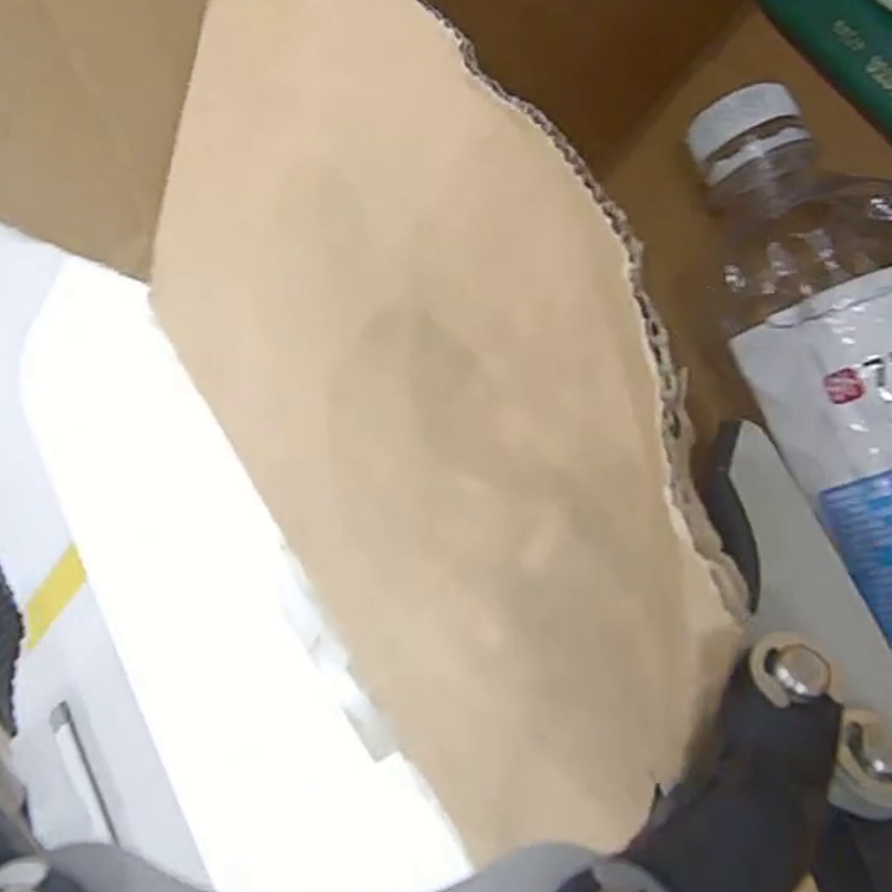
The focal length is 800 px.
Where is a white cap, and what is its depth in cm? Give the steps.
Position in the image: (750, 106)
Edges: (689, 152), (795, 101)
Size in the image = √((795 − 689)² + (152 − 101)²) = 118 px
Physical size ≈ 3.4 cm
Depth = focal length × physical size ÷ size in the image = 800 × 3.4 ÷ 118 = 23.1 cm
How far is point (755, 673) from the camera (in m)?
0.08
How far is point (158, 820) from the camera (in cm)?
172.3
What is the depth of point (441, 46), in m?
0.12
